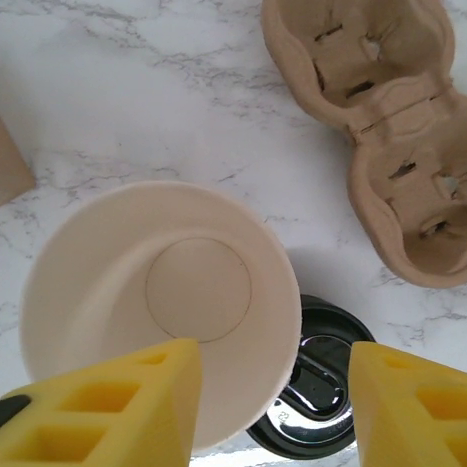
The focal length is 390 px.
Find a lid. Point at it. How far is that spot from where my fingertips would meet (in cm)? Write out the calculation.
Where the fingertips would meet: at (276, 360), depth ≈ 9.5 cm
Lid: at (308, 424), depth ≈ 20.8 cm
Forward = object depth − fingertip depth = 20.8 − 9.5 = 11.3 cm
Right of the fingertips ≈ 1.8 cm
Down from the fingertips ≈ 7.0 cm
Straight-line distance = √(forward² + right² + down²) = √(11.3² + 1.8² + 7.0²) = 13.4 cm
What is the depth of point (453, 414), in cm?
7.0
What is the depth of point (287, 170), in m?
0.28
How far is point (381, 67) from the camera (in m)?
0.27
